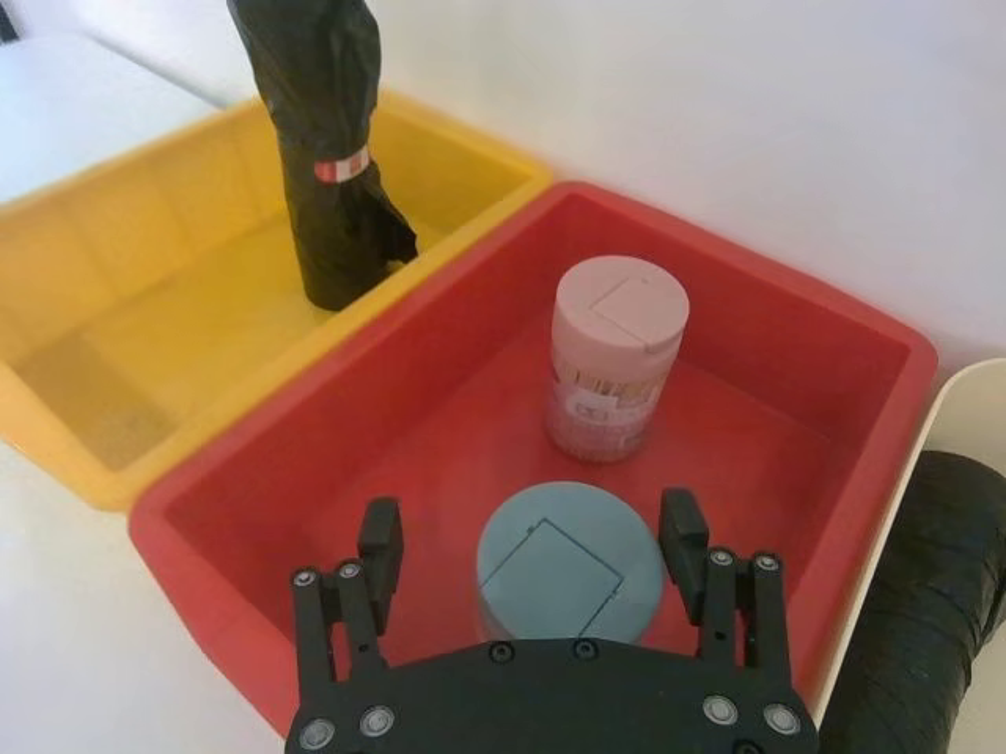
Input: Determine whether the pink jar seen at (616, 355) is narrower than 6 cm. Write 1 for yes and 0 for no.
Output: 1
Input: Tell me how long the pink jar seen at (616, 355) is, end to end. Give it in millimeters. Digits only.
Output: 89
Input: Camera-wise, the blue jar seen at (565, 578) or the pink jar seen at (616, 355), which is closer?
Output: blue jar
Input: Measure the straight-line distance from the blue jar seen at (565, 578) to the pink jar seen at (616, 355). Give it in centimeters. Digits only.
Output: 8.9
